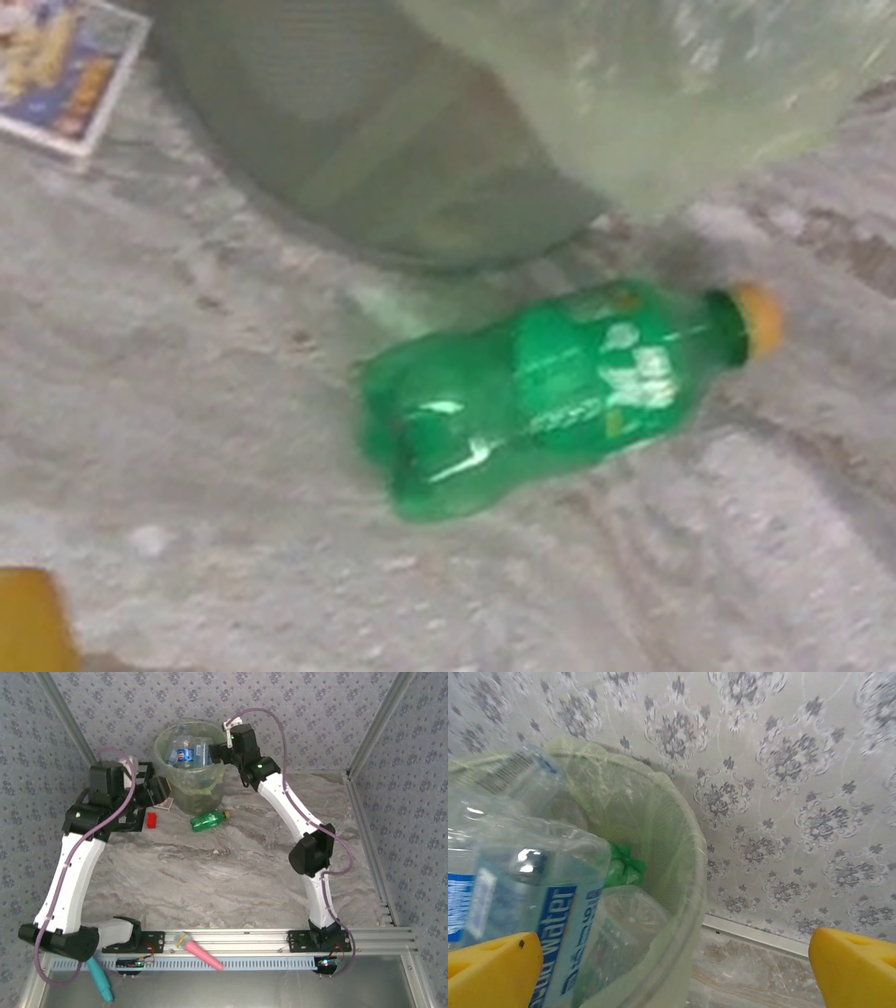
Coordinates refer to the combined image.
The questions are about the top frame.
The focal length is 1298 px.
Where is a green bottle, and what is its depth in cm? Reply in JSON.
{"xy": [551, 397], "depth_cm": 43.0}
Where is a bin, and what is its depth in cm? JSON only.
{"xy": [370, 67], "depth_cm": 35.9}
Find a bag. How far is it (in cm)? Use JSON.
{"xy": [865, 22], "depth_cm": 25.2}
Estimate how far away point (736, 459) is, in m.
0.51
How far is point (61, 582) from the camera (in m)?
0.40
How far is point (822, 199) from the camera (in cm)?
58.7
